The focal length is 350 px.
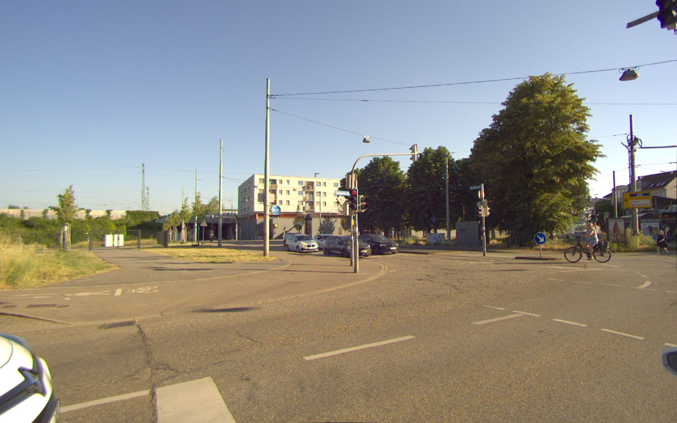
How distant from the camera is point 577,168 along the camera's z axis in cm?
3161

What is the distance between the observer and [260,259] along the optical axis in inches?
684

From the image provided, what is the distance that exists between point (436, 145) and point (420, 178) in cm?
561

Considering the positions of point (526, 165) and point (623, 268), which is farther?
point (526, 165)

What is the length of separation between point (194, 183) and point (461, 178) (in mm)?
37918

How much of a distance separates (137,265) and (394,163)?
151 ft

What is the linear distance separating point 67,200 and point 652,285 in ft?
126

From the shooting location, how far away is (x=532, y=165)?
2982cm

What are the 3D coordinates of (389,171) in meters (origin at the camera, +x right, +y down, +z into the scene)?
(7.71, -6.62, 55.57)

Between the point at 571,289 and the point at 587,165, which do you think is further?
the point at 587,165

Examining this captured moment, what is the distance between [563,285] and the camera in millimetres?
8867

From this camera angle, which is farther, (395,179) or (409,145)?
(395,179)

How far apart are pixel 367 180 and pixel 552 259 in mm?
40399

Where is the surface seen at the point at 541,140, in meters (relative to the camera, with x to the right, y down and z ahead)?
(16.97, -5.99, 29.44)

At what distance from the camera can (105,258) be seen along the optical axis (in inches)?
735

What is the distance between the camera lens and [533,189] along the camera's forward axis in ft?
105

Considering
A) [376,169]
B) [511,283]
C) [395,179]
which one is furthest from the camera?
[376,169]

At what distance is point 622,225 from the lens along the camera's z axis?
28288 millimetres

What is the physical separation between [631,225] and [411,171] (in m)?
25.2

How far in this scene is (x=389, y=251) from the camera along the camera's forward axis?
25188 millimetres

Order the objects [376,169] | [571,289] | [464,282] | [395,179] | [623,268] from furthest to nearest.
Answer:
[376,169]
[395,179]
[623,268]
[464,282]
[571,289]

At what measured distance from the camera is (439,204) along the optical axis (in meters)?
51.3

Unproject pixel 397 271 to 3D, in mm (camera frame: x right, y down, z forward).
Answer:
(2153, 2087, 13143)
